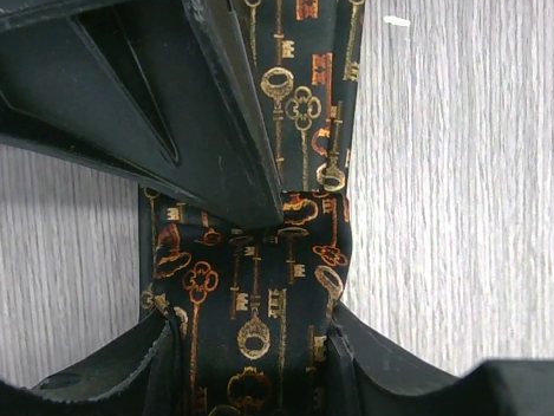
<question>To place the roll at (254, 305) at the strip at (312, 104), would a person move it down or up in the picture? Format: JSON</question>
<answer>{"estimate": "up"}</answer>
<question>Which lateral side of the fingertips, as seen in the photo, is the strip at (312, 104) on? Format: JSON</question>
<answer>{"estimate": "right"}</answer>
